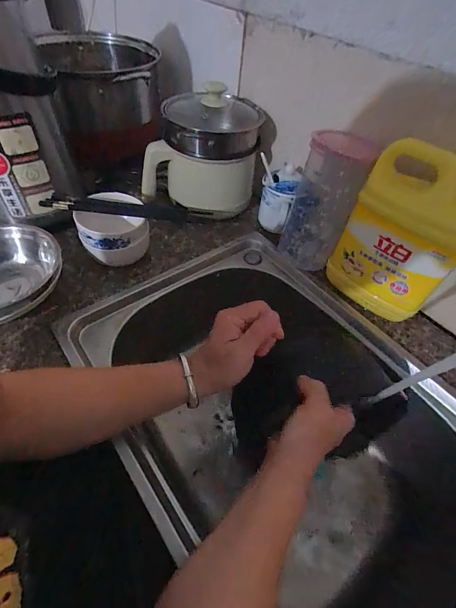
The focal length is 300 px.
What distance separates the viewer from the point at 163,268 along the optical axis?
20.04 inches

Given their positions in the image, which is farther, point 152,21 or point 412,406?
point 152,21

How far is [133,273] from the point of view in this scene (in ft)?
1.610

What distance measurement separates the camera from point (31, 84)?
402mm

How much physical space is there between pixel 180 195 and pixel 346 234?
31.7 cm

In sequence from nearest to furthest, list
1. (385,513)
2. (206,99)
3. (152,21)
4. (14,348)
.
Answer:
(14,348), (385,513), (206,99), (152,21)

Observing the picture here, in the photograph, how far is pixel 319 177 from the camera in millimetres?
417

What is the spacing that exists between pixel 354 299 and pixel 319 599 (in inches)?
15.81

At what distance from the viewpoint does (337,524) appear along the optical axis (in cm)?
45.2

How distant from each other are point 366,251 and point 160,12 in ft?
2.506

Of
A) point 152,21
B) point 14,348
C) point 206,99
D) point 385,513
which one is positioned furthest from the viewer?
point 152,21

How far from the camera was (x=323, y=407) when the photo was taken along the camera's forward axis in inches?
11.31

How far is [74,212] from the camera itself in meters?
0.440

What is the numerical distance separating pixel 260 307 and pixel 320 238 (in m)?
0.223

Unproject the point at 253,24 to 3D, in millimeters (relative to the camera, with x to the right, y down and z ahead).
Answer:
(42, -469, 508)

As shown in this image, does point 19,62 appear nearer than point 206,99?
Yes

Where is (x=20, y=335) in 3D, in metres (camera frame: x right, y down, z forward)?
(-0.276, 0.043, 0.403)

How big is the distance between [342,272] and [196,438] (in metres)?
0.363

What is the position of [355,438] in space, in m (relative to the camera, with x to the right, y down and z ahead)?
(0.186, 0.197, 0.443)

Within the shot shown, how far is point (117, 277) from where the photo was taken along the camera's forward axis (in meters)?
0.484

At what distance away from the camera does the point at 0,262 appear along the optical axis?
451mm

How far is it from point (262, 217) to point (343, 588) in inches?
22.16

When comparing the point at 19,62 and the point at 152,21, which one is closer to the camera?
the point at 19,62
